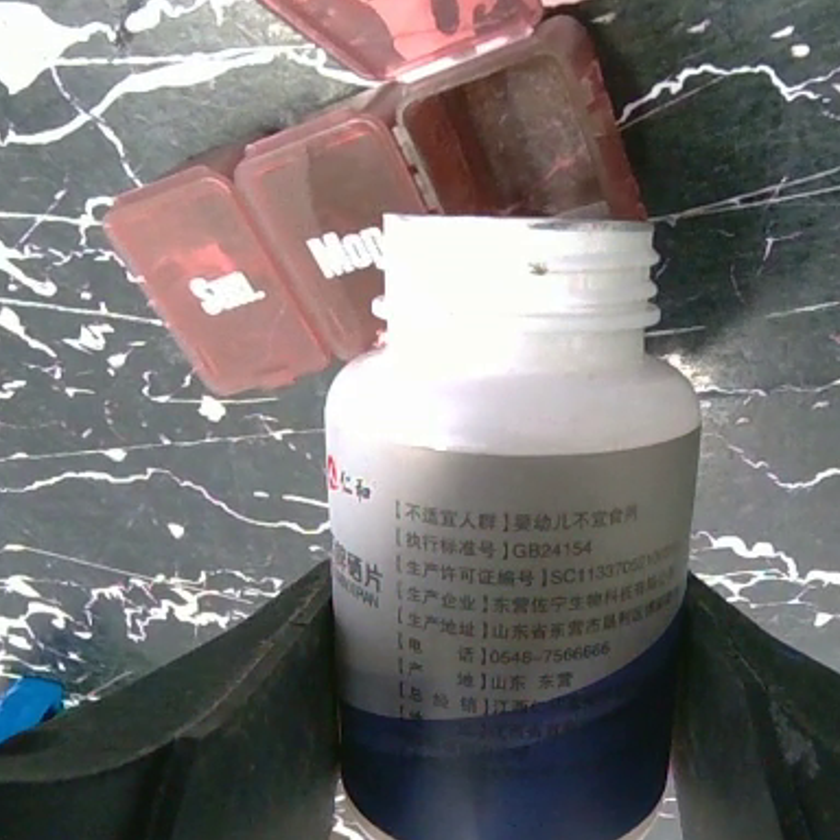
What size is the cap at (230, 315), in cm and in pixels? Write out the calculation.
Physical size ≈ 4.0 cm
Edge pixels: (155, 185), (272, 387)
Size in the image = √((272 − 155)² + (387 − 185)²) = 233 px
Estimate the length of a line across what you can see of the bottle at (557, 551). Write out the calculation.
Physical size ≈ 4.5 cm
Edge pixels: (333, 551), (685, 551)
Size in the image = 685 − 333 = 352 px
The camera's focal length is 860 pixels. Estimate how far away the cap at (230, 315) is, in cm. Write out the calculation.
Depth = focal length × physical size ÷ size in the image = 860 × 4.0 ÷ 233 = 14.8 cm
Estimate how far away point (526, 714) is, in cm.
10.4
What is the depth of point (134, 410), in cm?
20.4
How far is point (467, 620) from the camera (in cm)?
10.0
